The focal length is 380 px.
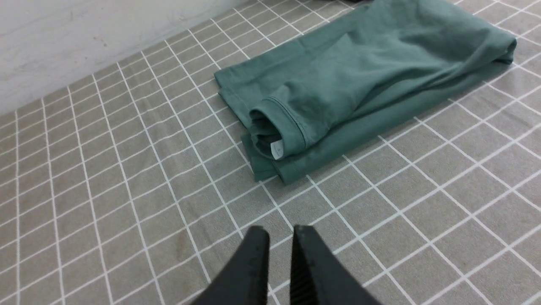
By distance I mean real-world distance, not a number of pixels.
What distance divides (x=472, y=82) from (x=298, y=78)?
20.5cm

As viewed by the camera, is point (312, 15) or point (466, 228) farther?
point (312, 15)

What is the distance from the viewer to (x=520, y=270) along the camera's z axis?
31.2cm

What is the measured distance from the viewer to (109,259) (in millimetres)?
418

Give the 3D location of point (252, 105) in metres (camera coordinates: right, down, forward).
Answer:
(-0.027, -0.071, 0.518)

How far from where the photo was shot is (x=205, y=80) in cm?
60.4

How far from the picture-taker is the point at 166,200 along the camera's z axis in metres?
0.455

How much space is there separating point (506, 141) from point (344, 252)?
0.206 m

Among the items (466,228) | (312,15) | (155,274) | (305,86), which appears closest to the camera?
(466,228)

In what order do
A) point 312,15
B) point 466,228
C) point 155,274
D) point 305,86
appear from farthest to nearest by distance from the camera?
point 312,15, point 305,86, point 155,274, point 466,228

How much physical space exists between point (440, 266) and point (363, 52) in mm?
284

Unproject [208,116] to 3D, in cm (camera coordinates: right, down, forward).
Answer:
(-9.1, -5.8, 54.2)

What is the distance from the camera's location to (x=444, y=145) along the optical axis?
41.1 cm

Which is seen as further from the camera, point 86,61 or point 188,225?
point 86,61

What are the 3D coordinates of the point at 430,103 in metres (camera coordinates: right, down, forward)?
(0.182, -0.062, 0.443)

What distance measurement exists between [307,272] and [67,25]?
70.5cm

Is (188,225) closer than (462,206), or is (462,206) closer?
(462,206)

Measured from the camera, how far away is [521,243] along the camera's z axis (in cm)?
32.6

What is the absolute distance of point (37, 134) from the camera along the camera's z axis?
2.013 ft

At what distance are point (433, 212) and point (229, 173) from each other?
8.98 inches

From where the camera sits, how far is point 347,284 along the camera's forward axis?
0.269 ft

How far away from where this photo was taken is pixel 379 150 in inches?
16.83

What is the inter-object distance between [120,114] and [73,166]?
0.107 metres
